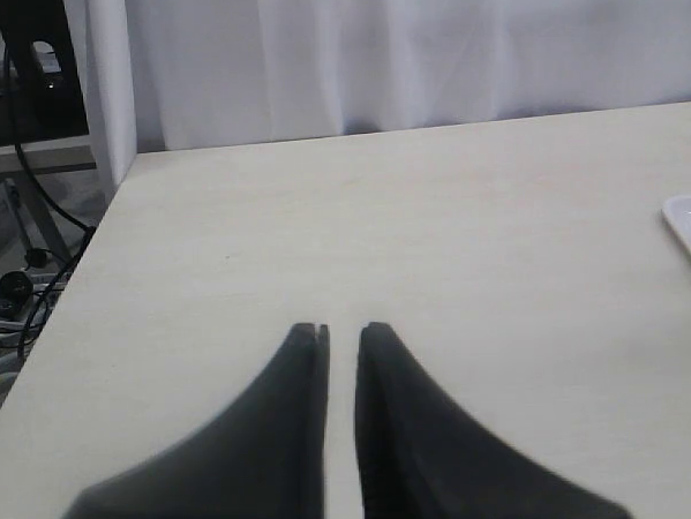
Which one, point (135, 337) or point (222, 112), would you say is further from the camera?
point (222, 112)

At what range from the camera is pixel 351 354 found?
0.376 metres

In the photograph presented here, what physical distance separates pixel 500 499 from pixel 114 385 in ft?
1.164

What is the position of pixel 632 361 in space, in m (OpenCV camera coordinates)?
(0.178, 0.063, 0.357)

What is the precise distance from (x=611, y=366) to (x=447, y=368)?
10.0cm

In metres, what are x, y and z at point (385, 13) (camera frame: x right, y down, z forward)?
(0.042, -0.257, 0.587)

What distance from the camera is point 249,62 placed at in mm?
597

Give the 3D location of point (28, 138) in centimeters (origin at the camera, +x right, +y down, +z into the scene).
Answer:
(-40.2, -15.3, 72.4)

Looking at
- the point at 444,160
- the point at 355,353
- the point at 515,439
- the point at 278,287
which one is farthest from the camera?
the point at 444,160

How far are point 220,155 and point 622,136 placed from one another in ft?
1.456

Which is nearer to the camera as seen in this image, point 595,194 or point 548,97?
point 595,194

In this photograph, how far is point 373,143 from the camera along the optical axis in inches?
25.30

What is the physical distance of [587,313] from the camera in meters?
0.395

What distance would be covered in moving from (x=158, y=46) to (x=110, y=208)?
17.5 centimetres

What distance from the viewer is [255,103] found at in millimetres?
625

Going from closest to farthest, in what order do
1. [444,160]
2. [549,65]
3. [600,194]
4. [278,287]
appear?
[278,287]
[600,194]
[444,160]
[549,65]

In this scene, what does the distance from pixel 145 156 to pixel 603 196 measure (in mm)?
485

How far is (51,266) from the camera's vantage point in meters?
1.455

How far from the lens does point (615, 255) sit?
17.57 inches

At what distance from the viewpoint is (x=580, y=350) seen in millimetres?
367

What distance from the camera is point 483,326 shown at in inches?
15.34

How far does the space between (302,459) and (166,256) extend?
0.442m

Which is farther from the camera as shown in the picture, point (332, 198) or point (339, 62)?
point (339, 62)
